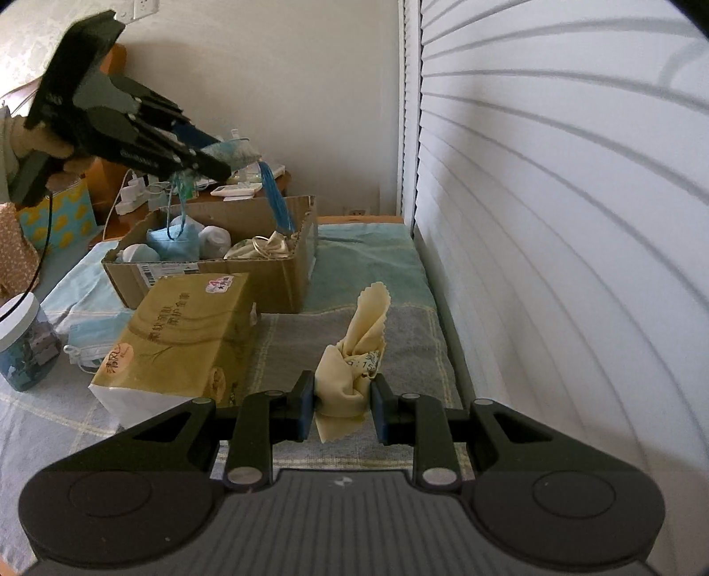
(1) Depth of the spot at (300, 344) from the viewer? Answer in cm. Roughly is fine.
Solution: 28 centimetres
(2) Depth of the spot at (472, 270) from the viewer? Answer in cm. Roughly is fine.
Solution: 25 centimetres
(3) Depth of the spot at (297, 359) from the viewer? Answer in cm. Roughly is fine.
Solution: 26 centimetres
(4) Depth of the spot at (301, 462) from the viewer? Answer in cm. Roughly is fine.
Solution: 19 centimetres
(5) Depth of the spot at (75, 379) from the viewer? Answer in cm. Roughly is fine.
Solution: 25 centimetres
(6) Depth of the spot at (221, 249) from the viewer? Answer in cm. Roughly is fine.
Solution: 37 centimetres
